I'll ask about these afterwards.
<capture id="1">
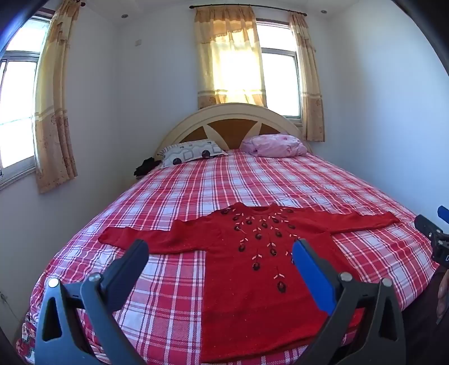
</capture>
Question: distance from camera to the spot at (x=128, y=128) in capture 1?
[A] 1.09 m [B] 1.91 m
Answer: [B] 1.91 m

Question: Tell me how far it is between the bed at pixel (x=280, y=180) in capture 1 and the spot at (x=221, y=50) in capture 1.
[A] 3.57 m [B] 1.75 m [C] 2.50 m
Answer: [B] 1.75 m

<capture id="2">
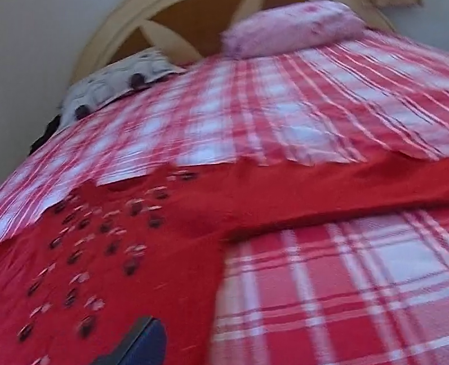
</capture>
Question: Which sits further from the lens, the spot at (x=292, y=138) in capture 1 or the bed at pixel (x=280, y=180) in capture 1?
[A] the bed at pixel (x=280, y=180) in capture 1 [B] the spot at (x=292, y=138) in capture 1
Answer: [B] the spot at (x=292, y=138) in capture 1

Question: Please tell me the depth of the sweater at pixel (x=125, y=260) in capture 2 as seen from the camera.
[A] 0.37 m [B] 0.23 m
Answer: [A] 0.37 m

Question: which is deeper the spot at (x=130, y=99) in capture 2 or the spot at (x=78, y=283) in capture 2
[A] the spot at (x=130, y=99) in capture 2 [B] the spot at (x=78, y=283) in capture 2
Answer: [A] the spot at (x=130, y=99) in capture 2

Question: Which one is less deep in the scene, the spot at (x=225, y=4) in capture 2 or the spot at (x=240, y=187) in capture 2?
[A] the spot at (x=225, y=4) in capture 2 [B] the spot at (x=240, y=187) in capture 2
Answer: [B] the spot at (x=240, y=187) in capture 2

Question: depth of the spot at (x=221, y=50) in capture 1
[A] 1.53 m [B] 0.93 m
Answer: [A] 1.53 m

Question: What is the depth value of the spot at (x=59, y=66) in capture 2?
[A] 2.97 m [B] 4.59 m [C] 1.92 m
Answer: [C] 1.92 m

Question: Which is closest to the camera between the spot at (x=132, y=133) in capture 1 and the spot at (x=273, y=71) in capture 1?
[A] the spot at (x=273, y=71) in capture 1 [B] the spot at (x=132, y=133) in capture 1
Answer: [A] the spot at (x=273, y=71) in capture 1

